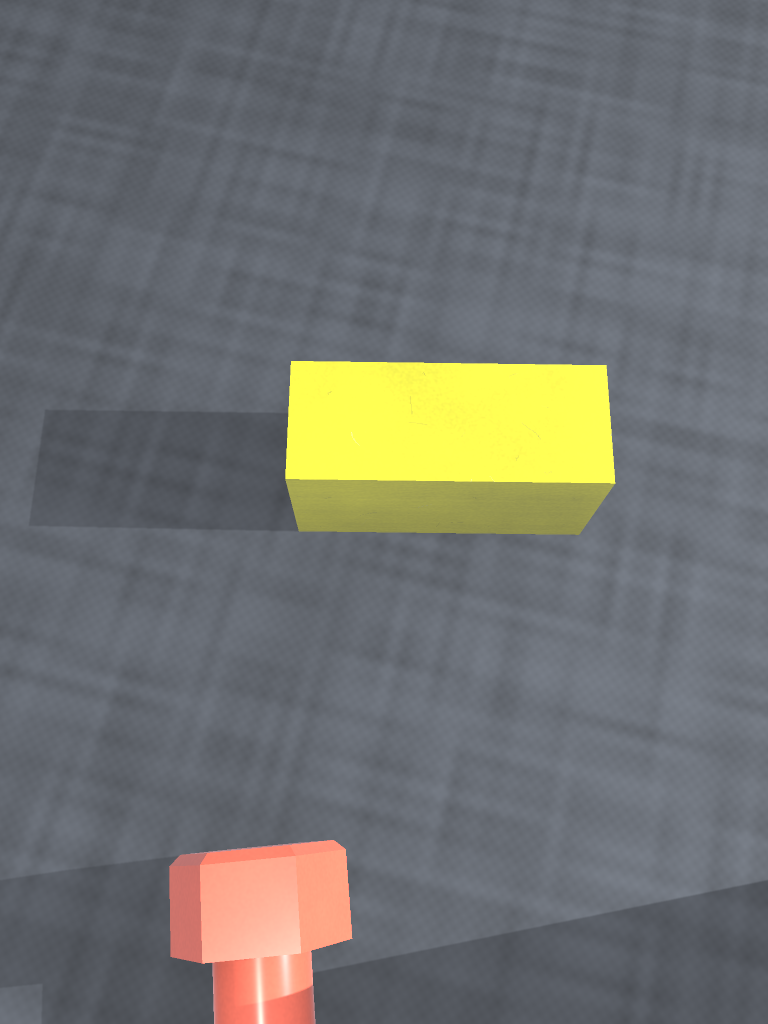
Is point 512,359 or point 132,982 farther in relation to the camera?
point 512,359

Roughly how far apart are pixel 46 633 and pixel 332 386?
91 mm

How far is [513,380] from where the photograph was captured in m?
0.201

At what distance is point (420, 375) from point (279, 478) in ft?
0.166

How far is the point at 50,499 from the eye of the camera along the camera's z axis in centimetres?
22.9

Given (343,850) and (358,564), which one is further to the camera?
(358,564)

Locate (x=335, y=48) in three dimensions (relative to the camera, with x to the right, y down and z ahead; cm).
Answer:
(-1.5, -13.9, 27.6)

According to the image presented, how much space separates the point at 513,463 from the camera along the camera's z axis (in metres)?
0.194

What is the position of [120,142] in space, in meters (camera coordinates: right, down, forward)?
(-0.076, -0.106, 0.264)

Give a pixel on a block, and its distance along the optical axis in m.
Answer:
(448,447), 0.196 m

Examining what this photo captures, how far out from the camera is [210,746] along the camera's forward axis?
21.0 cm

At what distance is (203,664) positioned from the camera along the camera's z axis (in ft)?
0.710

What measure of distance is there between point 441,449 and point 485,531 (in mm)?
37

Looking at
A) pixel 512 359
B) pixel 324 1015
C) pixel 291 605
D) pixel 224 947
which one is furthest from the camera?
pixel 512 359

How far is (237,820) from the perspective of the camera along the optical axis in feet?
0.674

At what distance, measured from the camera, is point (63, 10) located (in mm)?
280

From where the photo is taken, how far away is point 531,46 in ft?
0.909

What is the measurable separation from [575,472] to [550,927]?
0.098m
